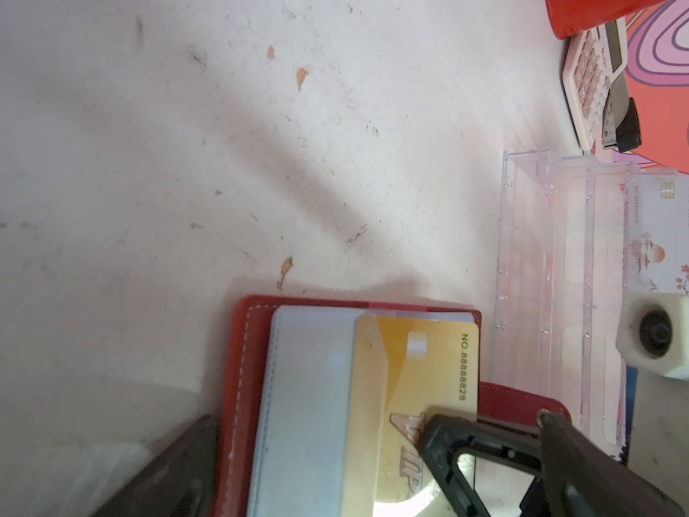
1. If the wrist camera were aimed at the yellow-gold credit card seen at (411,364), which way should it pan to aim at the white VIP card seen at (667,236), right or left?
Right
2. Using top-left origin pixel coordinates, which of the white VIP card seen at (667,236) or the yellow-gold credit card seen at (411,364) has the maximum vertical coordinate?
The yellow-gold credit card
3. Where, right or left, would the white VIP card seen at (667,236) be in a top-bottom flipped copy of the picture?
Right
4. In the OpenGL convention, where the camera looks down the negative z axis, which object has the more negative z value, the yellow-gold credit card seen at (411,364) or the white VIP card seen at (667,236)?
The white VIP card
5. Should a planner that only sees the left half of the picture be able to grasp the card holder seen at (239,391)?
Yes
